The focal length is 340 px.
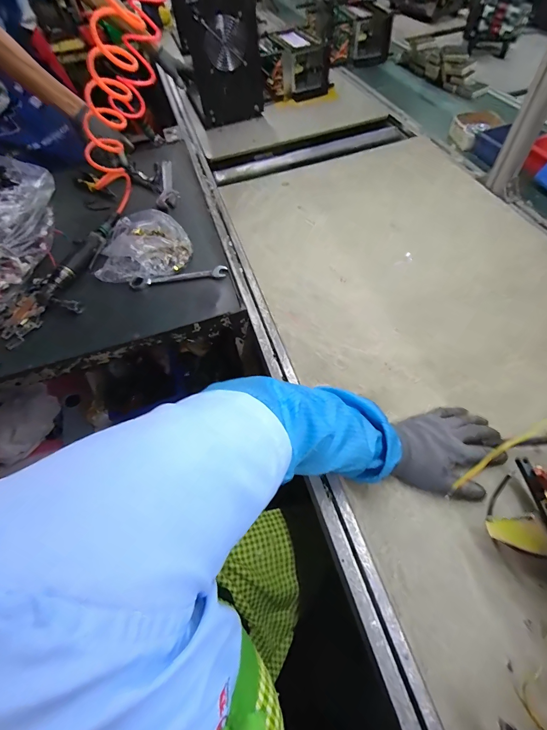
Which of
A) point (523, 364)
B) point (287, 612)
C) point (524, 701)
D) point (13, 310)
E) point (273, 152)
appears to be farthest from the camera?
point (273, 152)

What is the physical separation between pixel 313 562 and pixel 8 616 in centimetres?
69.3

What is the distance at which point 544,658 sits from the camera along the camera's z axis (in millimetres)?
354

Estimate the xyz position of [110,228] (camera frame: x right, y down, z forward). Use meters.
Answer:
(-0.384, -0.320, 0.797)

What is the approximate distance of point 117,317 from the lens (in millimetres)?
684

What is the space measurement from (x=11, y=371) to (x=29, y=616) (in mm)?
678

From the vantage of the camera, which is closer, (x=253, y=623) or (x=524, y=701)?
(x=524, y=701)

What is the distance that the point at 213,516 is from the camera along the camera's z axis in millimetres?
186

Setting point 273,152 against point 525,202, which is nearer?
point 525,202

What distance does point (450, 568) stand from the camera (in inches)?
16.38

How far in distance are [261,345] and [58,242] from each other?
55.0 centimetres

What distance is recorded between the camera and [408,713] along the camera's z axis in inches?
13.63

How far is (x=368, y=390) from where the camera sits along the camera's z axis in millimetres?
553

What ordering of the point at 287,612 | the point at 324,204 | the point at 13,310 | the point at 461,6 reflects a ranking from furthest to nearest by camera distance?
1. the point at 461,6
2. the point at 324,204
3. the point at 13,310
4. the point at 287,612

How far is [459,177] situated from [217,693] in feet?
3.41

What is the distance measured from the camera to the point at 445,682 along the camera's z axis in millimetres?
363

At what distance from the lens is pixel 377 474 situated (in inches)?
16.51

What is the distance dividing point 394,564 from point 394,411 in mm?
210

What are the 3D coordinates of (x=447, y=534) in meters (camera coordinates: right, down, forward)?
(0.224, 0.217, 0.434)

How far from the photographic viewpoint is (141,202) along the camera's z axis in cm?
89.3

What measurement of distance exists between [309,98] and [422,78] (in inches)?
16.94

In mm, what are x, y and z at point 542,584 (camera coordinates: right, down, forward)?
(312, 254, 392)

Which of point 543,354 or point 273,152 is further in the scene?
point 273,152
